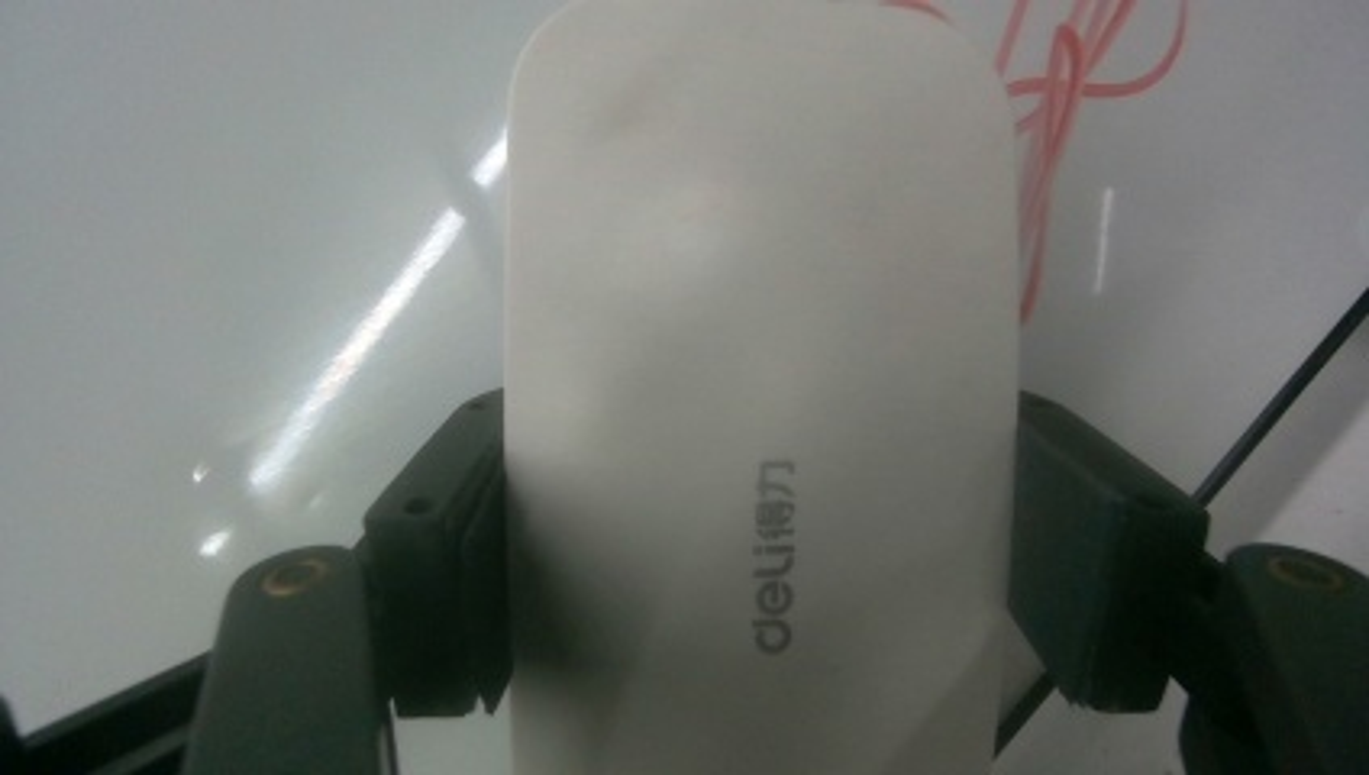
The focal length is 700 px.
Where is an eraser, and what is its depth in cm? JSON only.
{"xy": [760, 402], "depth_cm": 7.8}
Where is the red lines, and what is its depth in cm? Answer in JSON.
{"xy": [1083, 79], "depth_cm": 11.2}
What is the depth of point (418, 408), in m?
0.135
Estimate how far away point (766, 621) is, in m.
0.078
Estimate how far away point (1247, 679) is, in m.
0.054
